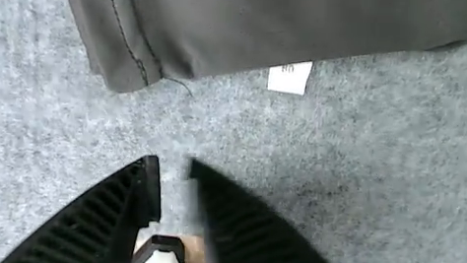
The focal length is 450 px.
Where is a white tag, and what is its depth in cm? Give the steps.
Pixel: (293, 77)
Edge pixels: (269, 72), (307, 78)
Size in pixels = sqrt((307 - 269)^2 + (78 - 72)^2) = 38 px
Actual size: about 1.6 cm
Depth = focal length * actual size / size in pixels = 450 * 1.6 / 38 = 18.9 cm
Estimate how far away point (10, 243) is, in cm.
22.4
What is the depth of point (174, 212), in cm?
21.3
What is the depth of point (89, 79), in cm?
18.4
